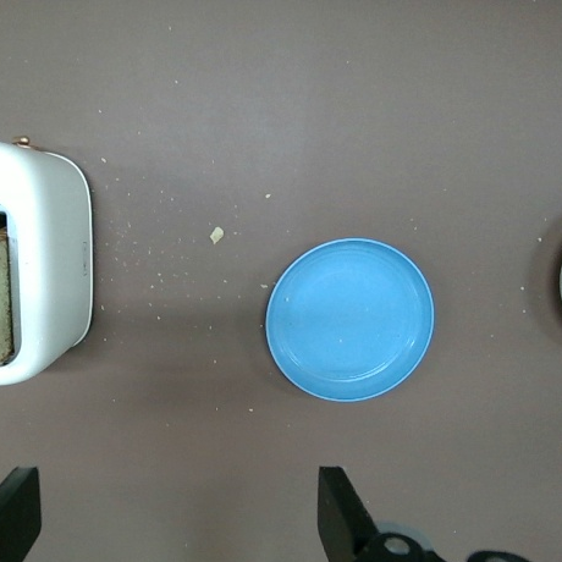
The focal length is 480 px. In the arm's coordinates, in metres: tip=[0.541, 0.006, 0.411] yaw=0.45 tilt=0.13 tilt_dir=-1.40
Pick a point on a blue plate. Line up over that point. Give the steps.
Blue plate: at (351, 306)
Going straight down, the gripper lands at: (214, 277)
Offset right in the picture ≈ 0.164 m
Offset up in the picture ≈ -0.037 m
Picture right, in the arm's axes = (cos(yaw), sin(yaw)) = (cos(0.45), sin(0.45)) = (0.900, 0.435)
Picture up, in the arm's axes = (-sin(yaw), cos(yaw)) = (-0.435, 0.900)
Move = offset right · picture right + offset up · picture up = 0.164 · (0.900, 0.435) + (-0.037) · (-0.435, 0.900) = (0.164, 0.038) m
Goal = tip + move = (0.541, 0.006) + (0.164, 0.038) = (0.705, 0.044) m
Length of the move = √(0.164² + 0.038²) = 0.168 m
Lined up already (within 0.02 m)? 0.168 ≥ 0.02, so no
